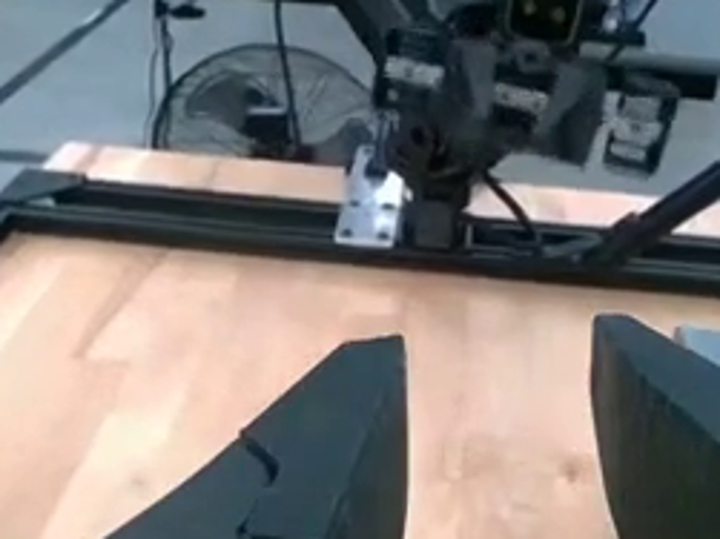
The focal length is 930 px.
Checking: how far is the spot at (170, 118) from my camera right now?
1398mm, roughly.
Camera-to-spot at (291, 256) range?
Roughly 806mm.
How far into the scene is the spot at (10, 210), counting from the camera?
It's roughly 828mm from the lens.
Tell me the distance from the viewpoint to the spot at (377, 431).
79mm or so.
what depth is the spot at (506, 460) at
Close to 606mm.
Distance from camera: which is greater, the spot at (207, 262) or the spot at (609, 101)?
I think the spot at (207, 262).
How far is the spot at (609, 101) from the spot at (207, 262)?
378mm or so.
